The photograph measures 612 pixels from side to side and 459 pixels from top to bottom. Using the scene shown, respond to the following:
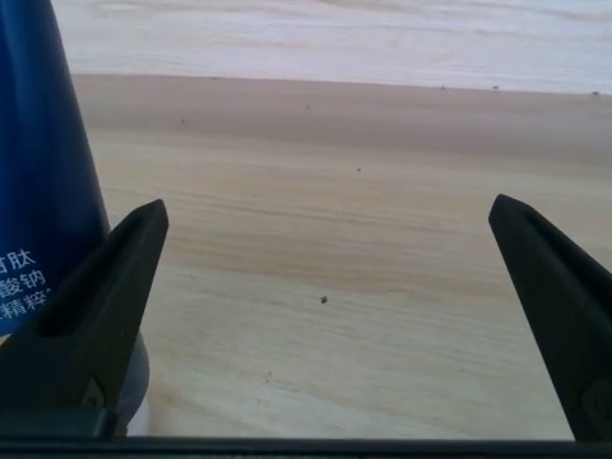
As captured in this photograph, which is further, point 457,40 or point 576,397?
point 457,40

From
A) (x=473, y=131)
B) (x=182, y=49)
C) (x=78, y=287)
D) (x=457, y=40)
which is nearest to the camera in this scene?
(x=78, y=287)

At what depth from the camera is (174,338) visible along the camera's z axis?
0.186 meters

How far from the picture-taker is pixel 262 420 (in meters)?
0.156

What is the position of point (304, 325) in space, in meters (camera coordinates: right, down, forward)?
(-0.001, 0.043, 0.187)

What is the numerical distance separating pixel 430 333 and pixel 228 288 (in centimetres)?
9.6

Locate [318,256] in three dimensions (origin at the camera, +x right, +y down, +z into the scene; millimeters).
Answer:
(6, 14, 220)

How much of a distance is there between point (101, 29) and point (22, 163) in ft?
1.468

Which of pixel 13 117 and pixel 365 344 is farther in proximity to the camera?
pixel 365 344

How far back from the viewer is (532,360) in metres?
0.169

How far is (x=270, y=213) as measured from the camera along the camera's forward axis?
0.250 meters

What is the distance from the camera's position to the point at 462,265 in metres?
0.209

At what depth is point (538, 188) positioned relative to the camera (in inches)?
10.05

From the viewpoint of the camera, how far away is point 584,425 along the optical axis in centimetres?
8.3

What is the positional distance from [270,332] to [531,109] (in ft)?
0.928

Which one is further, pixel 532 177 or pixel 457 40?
pixel 457 40

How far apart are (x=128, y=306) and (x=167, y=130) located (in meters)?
0.286

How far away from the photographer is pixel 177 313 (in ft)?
0.645

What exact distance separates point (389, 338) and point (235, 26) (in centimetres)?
35.1

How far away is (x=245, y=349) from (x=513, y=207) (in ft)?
0.396

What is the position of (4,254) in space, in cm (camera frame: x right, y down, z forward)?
(-6.6, 0.5, 9.0)

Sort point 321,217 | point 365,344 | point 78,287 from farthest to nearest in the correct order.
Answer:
1. point 321,217
2. point 365,344
3. point 78,287

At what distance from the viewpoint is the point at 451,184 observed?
26.1 cm
